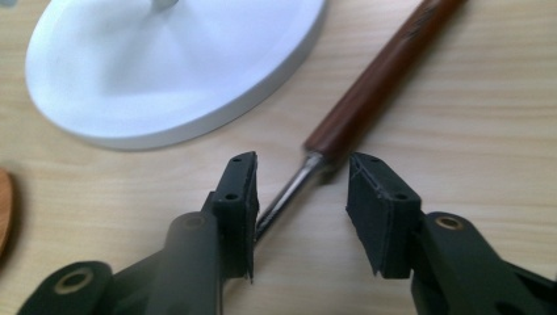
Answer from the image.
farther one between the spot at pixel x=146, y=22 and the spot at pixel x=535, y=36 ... The spot at pixel x=146, y=22
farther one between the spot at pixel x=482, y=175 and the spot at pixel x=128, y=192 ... The spot at pixel x=128, y=192
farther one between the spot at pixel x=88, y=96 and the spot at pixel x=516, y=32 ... The spot at pixel x=88, y=96
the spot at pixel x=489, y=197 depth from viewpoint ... 10.8 cm
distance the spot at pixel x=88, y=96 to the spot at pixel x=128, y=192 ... 6.5 cm
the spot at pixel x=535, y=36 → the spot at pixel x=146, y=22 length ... 20.9 cm
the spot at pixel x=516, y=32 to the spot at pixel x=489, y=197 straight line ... 8.5 cm
